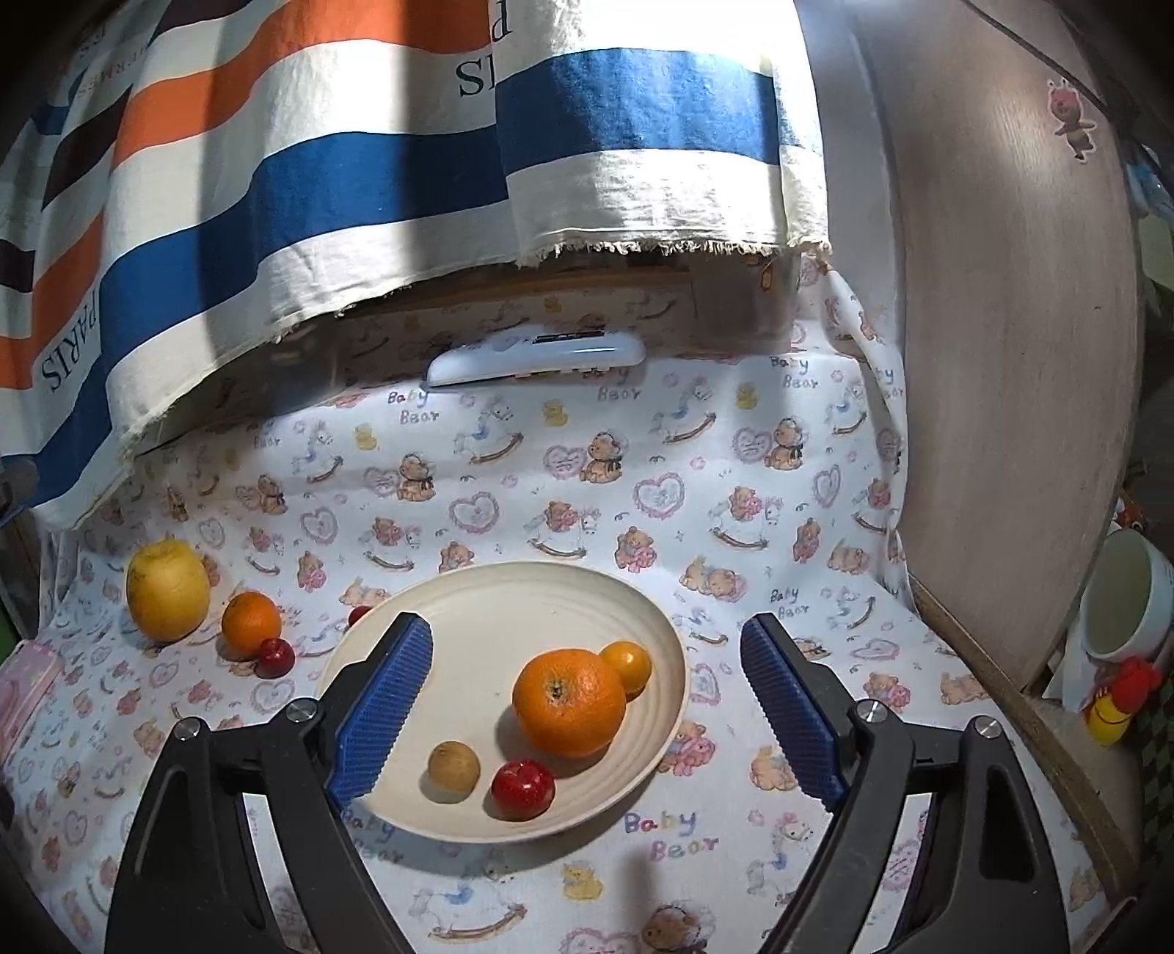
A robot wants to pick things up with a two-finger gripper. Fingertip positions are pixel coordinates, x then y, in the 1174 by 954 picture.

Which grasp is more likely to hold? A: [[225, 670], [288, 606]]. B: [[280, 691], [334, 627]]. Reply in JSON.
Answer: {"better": "A", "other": "misses"}

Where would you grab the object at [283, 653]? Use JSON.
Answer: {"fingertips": [[241, 669], [296, 613]]}

